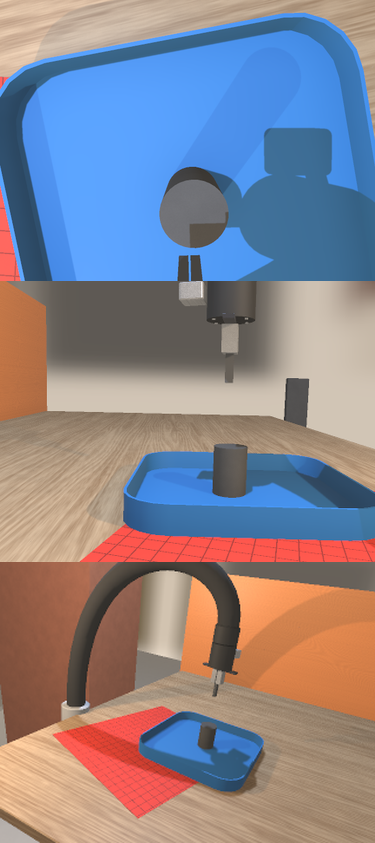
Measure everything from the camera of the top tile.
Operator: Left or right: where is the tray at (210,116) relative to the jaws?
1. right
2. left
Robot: 1.
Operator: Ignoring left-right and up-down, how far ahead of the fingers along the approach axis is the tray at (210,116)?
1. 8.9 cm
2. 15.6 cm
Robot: 2.
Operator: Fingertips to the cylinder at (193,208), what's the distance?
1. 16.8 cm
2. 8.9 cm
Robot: 2.
